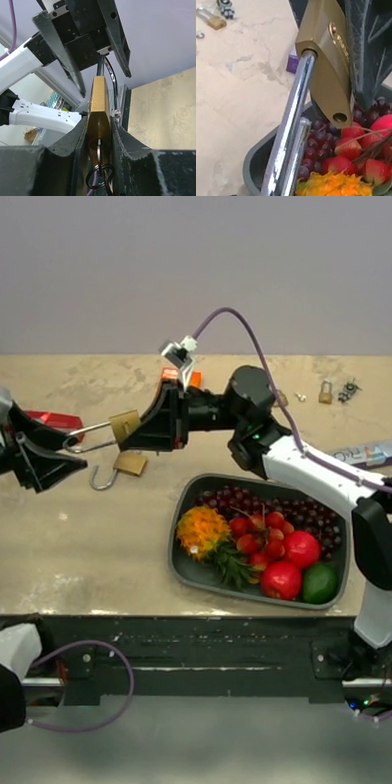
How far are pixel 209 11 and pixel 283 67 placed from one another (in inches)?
8.73

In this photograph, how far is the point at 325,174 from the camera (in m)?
0.506

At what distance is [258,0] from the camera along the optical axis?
0.914 m

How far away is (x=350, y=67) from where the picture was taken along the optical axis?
0.604ft

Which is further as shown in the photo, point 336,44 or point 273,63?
point 273,63

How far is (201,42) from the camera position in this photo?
745 mm

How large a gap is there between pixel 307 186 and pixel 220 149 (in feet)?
0.595

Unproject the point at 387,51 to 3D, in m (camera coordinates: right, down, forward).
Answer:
(0.058, -0.029, 0.225)

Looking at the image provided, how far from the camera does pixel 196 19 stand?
0.797 meters

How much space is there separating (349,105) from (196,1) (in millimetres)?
742

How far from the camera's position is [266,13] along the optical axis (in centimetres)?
87.5

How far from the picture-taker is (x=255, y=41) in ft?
2.582

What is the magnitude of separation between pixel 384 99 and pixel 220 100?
0.958 ft

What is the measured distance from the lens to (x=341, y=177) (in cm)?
44.9

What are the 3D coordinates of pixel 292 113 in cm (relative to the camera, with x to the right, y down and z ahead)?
(-0.1, 0.6, 14.0)

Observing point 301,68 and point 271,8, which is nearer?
point 301,68

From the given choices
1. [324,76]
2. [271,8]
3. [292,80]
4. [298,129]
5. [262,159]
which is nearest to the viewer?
[298,129]

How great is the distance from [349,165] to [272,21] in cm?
46.5

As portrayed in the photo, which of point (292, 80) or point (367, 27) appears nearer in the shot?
point (367, 27)

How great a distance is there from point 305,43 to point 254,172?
13.93 inches

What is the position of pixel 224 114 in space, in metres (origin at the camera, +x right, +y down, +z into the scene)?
(-0.116, 0.029, 0.614)

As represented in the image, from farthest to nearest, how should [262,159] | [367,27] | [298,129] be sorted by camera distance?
[262,159]
[367,27]
[298,129]

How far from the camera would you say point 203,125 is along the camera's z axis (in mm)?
588
